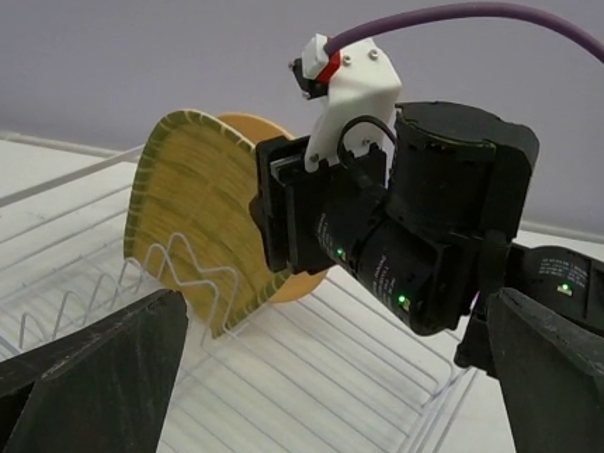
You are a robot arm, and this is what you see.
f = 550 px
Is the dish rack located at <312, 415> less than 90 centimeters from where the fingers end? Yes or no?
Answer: yes
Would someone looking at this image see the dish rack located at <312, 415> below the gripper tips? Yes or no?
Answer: yes
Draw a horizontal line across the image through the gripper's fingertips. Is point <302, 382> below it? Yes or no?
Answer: yes
